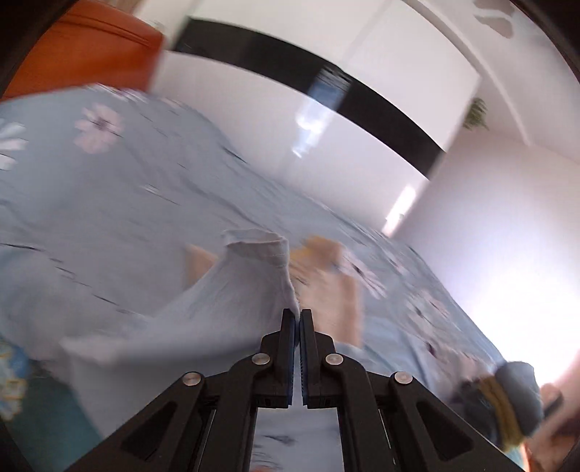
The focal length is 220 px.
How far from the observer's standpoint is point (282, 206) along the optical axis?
31.02 inches

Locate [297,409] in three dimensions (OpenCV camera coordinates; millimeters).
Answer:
(8, 211, 241)

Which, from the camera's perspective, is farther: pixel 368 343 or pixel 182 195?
pixel 182 195

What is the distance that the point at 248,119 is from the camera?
1.07 metres

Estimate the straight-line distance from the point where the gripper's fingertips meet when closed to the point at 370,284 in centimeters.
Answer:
51.3

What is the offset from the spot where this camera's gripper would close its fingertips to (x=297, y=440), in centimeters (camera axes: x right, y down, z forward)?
(0.9, 21.9, 8.7)

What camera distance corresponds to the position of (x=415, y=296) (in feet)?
2.22

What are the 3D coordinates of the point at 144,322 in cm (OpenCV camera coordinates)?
(-18.6, 9.1, 22.5)

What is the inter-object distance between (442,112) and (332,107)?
30.34 inches

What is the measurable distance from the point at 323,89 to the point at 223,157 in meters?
0.70

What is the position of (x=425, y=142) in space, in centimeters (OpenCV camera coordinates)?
(88.5, -71.3, 114.5)

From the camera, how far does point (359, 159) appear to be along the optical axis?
1218 mm

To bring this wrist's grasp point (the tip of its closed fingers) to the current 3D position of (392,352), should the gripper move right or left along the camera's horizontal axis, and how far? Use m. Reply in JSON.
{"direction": "right", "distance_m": 0.208}

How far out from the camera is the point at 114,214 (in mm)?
351

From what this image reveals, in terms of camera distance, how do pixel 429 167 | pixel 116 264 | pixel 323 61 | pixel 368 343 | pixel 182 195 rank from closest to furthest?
pixel 116 264, pixel 368 343, pixel 182 195, pixel 323 61, pixel 429 167

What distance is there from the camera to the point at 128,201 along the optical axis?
402 millimetres

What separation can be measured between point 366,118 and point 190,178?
1045mm

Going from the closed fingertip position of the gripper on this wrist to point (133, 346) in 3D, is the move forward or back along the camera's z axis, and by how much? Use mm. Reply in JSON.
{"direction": "forward", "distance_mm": 56}

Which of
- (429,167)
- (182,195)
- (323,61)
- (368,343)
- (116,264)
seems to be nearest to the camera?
(116,264)

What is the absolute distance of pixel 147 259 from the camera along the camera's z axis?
1.046 feet

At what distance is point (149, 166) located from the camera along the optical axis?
21.18 inches

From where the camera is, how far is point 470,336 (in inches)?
24.41

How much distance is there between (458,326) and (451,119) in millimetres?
1321

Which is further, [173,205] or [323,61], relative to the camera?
[323,61]

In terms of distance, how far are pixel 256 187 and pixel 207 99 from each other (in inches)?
26.79

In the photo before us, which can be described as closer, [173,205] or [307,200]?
[173,205]

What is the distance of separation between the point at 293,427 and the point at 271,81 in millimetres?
1363
